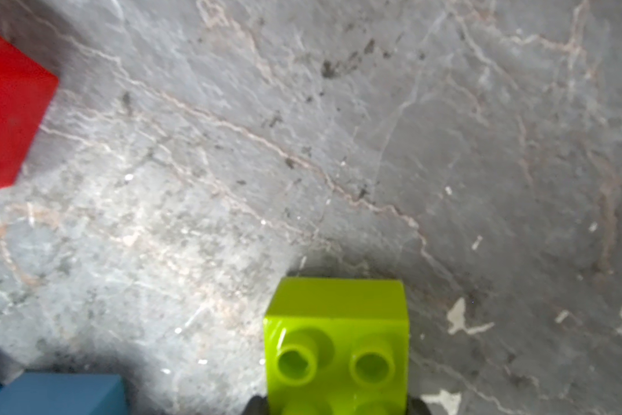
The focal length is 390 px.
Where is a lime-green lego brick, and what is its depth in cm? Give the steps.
Location: (335, 324)
Opposite edges: (270, 408), (405, 408)
Size in the image = 405 − 270 = 135 px
Actual size ≈ 3.0 cm
Depth = focal length × actual size / size in the image = 390 × 3.0 / 135 = 8.7 cm
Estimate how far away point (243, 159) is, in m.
0.097
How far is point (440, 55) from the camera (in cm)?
8.9
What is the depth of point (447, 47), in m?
0.089
